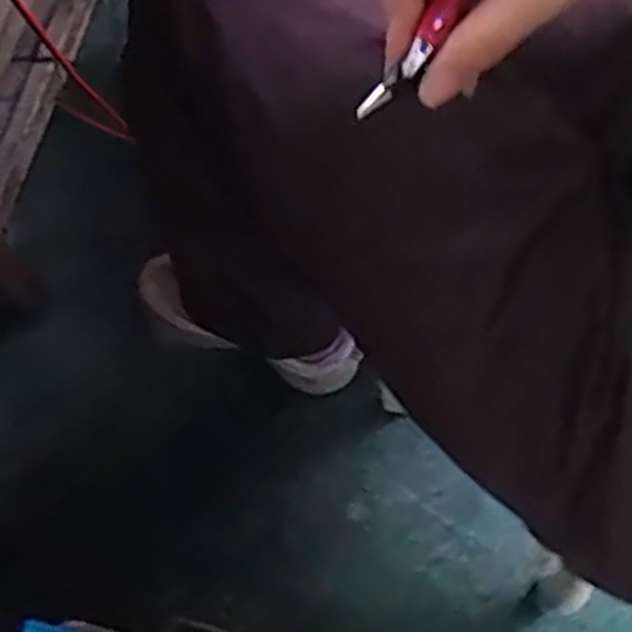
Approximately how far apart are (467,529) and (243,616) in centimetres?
25.8

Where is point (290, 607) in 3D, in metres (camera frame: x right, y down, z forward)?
(-0.026, 0.306, 0.916)

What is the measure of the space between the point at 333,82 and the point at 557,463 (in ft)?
0.765

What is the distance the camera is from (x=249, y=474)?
973 mm

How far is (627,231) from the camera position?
1.324 feet

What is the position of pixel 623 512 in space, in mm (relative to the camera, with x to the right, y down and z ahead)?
(137, 88, 383)

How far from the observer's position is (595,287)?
39.7 cm

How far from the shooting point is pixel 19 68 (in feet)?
3.071

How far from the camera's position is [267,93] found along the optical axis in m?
0.481

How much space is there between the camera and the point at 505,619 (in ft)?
2.989

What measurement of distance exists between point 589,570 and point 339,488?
0.544 metres

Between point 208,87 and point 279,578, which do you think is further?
point 279,578

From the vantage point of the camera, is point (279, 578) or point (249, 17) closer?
point (249, 17)

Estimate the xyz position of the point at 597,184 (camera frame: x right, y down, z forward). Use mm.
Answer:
(137, -64, 427)

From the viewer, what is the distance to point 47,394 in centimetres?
105.5

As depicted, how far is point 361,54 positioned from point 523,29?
0.480 ft

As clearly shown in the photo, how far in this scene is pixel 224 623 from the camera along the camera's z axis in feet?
2.980

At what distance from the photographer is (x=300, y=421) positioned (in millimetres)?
986

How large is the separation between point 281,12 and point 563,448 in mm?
258

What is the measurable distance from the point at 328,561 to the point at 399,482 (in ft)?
0.381
